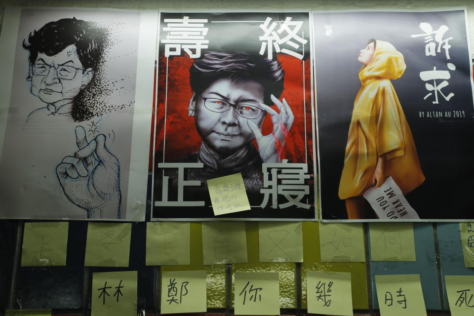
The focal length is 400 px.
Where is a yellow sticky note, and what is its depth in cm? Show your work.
Position in the image: (341, 242)
Edge pixels: (319, 237), (365, 248)
Size in pixels = √((365 - 319)² + (248 - 237)²) = 47 px
Real size ≈ 8.0 cm
Distance = focal length × real size / size in pixels = 400 × 8.0 / 47 = 68.1 cm
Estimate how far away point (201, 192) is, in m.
0.693
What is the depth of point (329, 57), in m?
0.730
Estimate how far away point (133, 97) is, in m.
0.721
